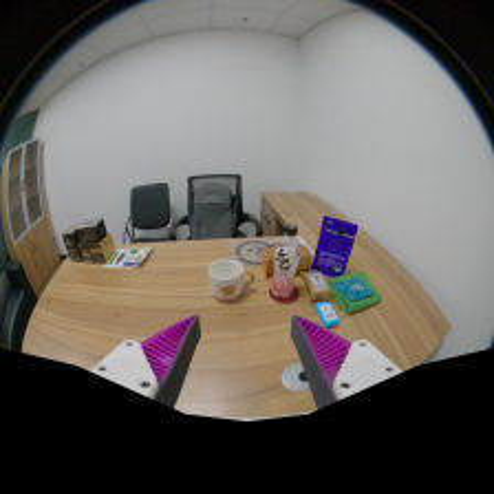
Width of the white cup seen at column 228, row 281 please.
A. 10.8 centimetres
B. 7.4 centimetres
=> A.
